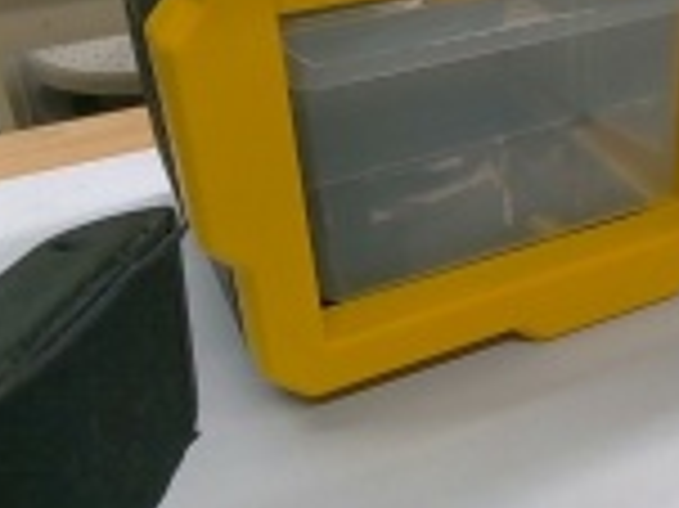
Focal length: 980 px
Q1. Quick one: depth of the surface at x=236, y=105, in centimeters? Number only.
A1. 21.4

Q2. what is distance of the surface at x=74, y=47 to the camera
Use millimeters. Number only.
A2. 1384

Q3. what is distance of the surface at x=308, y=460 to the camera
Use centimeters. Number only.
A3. 25.3

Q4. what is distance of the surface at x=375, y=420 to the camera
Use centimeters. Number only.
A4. 26.2

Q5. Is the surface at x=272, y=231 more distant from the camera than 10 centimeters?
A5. yes

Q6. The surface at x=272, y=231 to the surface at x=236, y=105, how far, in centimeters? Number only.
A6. 3.3

